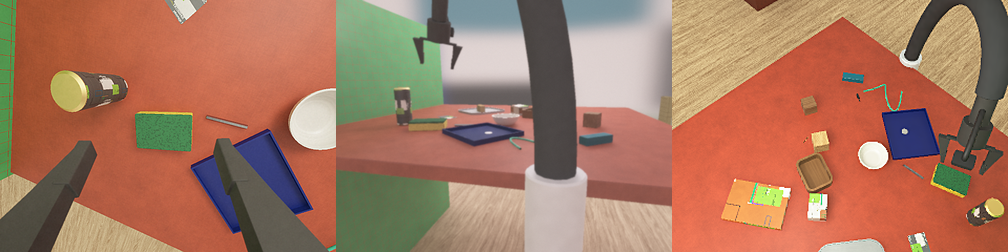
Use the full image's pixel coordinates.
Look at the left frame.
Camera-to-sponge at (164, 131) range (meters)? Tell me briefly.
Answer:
Maybe 0.303 meters.
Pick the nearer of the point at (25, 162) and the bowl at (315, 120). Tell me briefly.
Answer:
The bowl at (315, 120), it seems.
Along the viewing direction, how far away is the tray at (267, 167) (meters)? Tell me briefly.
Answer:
Roughly 0.314 meters.
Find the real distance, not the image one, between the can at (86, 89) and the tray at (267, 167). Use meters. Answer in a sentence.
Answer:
The distance is about 0.346 meters.
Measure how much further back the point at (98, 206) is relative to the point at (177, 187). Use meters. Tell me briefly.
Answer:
Around 0.060 meters deeper.
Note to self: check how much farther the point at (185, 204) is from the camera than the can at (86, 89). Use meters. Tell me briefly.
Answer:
Roughly 0.174 meters.
